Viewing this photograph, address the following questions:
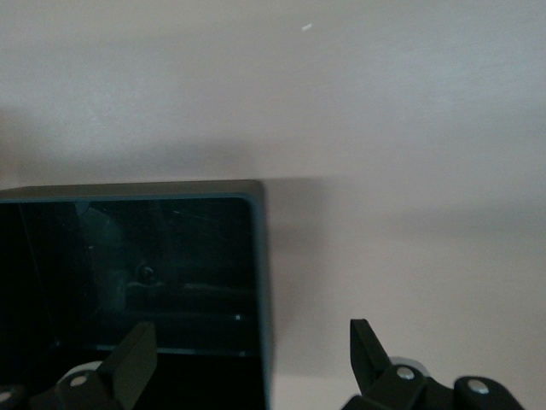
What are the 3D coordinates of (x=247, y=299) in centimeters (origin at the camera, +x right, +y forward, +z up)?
(-3.1, 37.4, -10.5)

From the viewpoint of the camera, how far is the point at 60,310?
0.41 metres

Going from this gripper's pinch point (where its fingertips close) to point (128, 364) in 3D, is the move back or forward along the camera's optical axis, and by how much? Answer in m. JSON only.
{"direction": "back", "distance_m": 0.043}

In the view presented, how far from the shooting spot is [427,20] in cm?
29.1

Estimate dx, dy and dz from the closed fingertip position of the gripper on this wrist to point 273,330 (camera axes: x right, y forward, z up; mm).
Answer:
(9, 226, -87)

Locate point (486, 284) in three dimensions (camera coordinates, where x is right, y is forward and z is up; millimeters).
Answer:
(226, 350, -83)

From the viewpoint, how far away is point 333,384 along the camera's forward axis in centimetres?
40.9

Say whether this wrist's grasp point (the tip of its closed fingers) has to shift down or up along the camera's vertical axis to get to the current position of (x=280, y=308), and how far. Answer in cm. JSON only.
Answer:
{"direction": "down", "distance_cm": 6.1}

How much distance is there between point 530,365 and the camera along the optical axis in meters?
0.37

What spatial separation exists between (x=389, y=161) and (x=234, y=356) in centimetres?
28.4

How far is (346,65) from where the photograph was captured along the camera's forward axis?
310 millimetres

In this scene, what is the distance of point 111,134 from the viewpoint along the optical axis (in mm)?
352

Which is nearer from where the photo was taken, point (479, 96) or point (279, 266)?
point (479, 96)

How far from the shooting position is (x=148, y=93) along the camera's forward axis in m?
0.34

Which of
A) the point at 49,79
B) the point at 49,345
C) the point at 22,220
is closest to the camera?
the point at 49,79

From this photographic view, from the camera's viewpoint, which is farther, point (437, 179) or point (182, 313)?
point (182, 313)

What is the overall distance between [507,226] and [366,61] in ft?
0.71

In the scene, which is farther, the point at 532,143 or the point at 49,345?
the point at 49,345

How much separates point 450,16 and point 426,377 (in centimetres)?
30.8

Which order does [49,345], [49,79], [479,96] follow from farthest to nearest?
[49,345]
[49,79]
[479,96]

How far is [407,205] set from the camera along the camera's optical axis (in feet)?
1.11

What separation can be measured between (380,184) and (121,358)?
283 mm

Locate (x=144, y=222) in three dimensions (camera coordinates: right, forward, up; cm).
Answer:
(-14.5, 36.5, -1.8)

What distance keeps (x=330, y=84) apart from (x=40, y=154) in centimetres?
32.7

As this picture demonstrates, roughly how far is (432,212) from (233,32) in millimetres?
266

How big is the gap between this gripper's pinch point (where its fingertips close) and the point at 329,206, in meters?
0.21

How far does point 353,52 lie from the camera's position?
30.6cm
